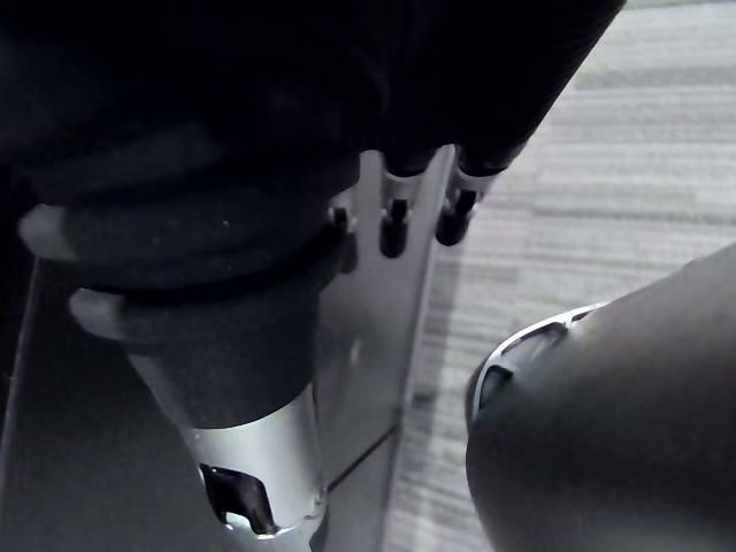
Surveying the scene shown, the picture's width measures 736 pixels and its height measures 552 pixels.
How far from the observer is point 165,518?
0.085 m

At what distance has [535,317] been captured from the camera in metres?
0.545

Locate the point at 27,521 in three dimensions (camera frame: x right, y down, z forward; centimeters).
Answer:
(-6.3, 4.4, 6.5)

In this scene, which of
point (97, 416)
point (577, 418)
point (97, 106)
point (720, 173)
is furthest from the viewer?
point (720, 173)

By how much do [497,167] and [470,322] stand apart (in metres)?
0.471

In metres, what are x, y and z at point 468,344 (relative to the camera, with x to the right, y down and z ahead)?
(0.183, 0.090, 0.577)

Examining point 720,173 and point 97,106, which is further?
point 720,173

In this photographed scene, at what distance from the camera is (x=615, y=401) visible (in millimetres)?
86

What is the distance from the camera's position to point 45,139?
0.037m

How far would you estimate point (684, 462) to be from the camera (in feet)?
0.312

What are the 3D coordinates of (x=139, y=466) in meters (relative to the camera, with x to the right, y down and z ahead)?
(-0.049, 0.040, 0.078)

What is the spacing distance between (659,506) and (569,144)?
24.17 inches

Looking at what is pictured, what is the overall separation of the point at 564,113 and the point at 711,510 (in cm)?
65.6

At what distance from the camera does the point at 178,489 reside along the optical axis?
0.289 ft

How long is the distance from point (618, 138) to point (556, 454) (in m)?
0.636

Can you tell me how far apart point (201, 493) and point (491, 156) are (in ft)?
0.462

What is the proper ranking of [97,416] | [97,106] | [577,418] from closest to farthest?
[97,106] → [97,416] → [577,418]

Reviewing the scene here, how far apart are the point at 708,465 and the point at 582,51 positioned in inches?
4.34

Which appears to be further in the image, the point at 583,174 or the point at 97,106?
the point at 583,174

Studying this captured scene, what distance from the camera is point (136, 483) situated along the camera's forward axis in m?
0.078

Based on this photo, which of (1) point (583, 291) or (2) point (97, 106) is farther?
(1) point (583, 291)

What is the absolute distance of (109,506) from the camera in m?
0.070

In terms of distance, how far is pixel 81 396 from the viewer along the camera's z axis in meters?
0.065
